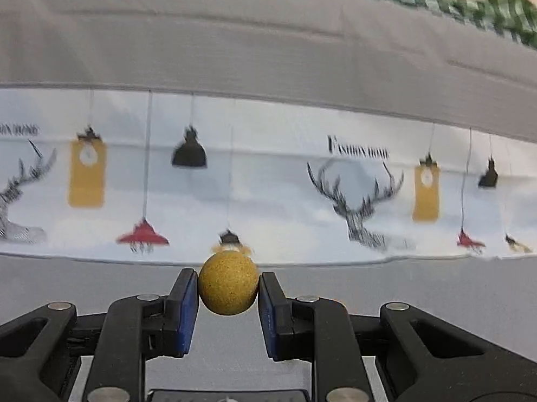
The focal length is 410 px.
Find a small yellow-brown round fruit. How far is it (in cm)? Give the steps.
Pixel: (228, 276)
Opposite edges: (228, 250), (228, 315)
Size in the image = 315 - 250 = 65 px
Physical size: about 2.2 cm
Distance from the camera = focal length * physical size / size in the image = 410 * 2.2 / 65 = 13.9 cm
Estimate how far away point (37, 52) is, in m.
0.604
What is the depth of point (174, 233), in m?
0.633
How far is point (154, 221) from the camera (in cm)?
64.3
